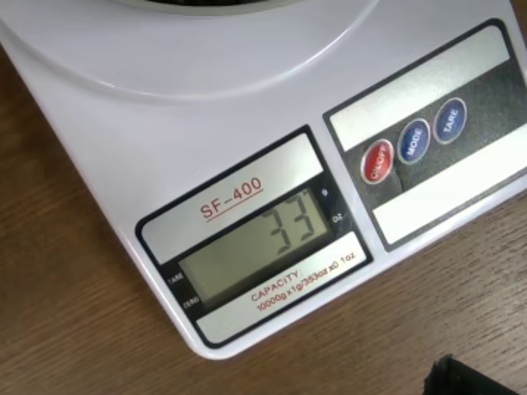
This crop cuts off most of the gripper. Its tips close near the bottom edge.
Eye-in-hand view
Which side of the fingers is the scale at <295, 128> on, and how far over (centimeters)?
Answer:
2.9 centimeters right
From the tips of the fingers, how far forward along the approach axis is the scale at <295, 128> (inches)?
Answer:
3.3 inches
